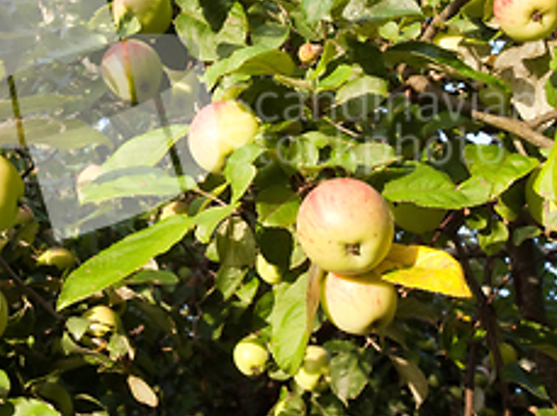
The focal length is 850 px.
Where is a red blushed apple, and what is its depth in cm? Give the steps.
Pixel: (344, 227)
Edge pixels: (310, 193), (380, 261)
Size in the image = √((380 - 310)² + (261 - 193)²) = 98 px
True size ≈ 6.2 cm
Distance from the camera = focal length · true size / size in the image = 850 · 6.2 / 98 = 53.8 cm
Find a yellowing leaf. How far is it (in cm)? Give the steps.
Pixel: (424, 271)
Edge pixels: (385, 259), (468, 285)
Size in the image = √((468 - 385)² + (285 - 259)²) = 87 px
True size ≈ 5.9 cm
Distance from the camera = focal length · true size / size in the image = 850 · 5.9 / 87 = 57.6 cm
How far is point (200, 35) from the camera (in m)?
0.633
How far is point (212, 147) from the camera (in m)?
0.632
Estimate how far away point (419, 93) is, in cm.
71.2
